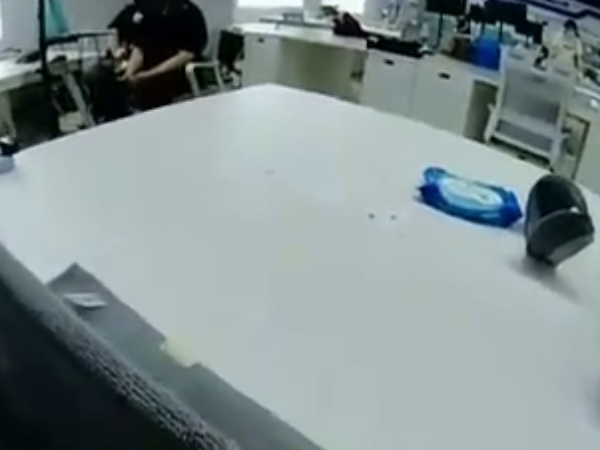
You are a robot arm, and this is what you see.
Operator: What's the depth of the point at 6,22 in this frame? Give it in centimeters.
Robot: 334.2 cm.
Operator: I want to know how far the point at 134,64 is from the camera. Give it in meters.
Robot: 2.197 m.
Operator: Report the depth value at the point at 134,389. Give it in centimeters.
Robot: 13.2 cm.
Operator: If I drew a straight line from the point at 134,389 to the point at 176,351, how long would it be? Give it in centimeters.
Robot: 22.7 cm.
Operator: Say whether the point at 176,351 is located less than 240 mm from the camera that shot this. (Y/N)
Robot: N.
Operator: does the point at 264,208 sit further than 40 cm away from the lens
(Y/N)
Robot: Y.
